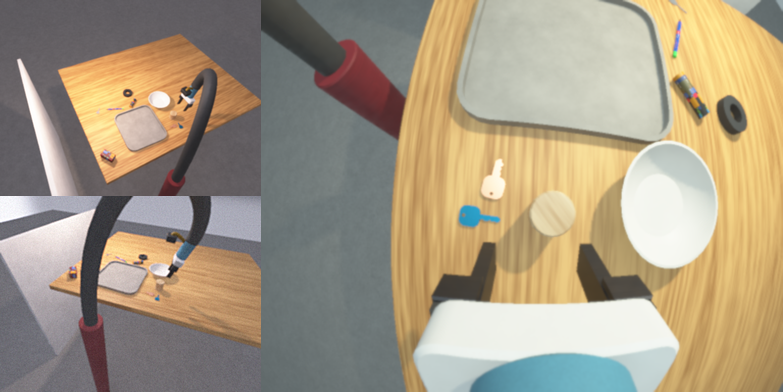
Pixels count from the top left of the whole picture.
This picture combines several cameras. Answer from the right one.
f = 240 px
[INFO] point <467, 98> camera depth: 26 centimeters
[INFO] sensor-to-point <426, 81> distance: 27 centimeters
[INFO] proximity winner the bowl @ <669, 204> vs the cylinder @ <552, 214>: the cylinder
[INFO] estimated depth of the tray @ <568, 68>: 27 centimeters
[INFO] the battery @ <691, 95> depth estimate: 26 centimeters
[INFO] point <673, 197> depth estimate: 26 centimeters
[INFO] the key @ <494, 182> range from camera: 26 centimeters
[INFO] the pencil @ <677, 39> z-depth: 28 centimeters
